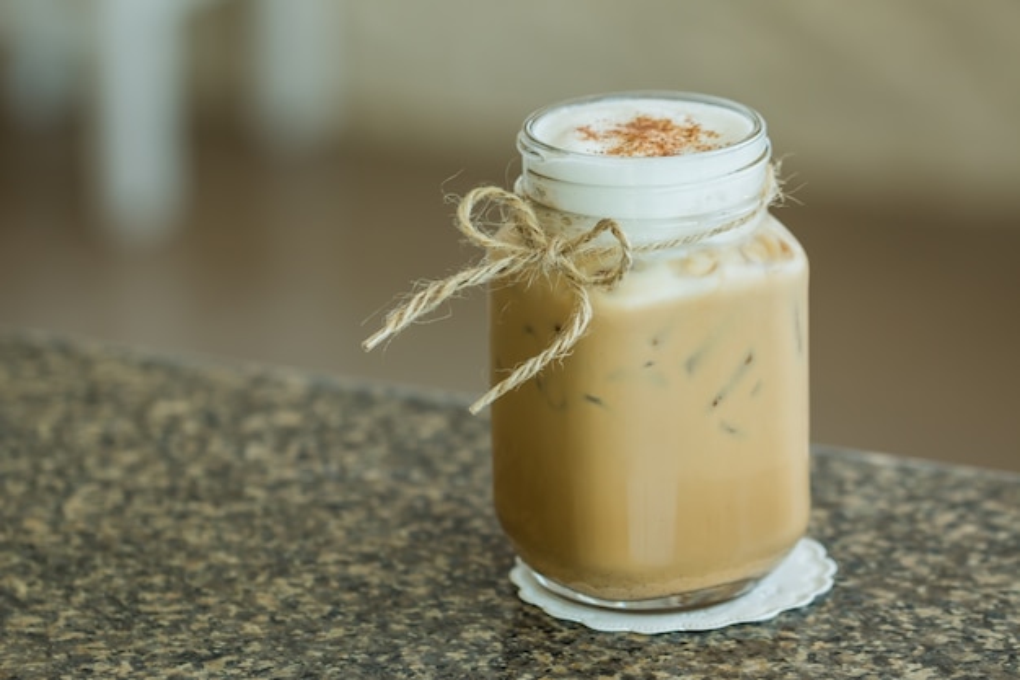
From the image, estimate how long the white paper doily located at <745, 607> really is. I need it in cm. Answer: About 8.3 centimetres
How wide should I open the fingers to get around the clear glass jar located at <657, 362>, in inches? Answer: About 3.1 inches
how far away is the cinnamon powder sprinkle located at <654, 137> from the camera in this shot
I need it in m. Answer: About 0.654 metres
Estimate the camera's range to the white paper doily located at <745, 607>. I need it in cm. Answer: About 67.7 centimetres
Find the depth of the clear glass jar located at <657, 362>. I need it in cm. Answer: About 64.0 centimetres
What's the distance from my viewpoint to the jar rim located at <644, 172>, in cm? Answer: About 62.8 centimetres
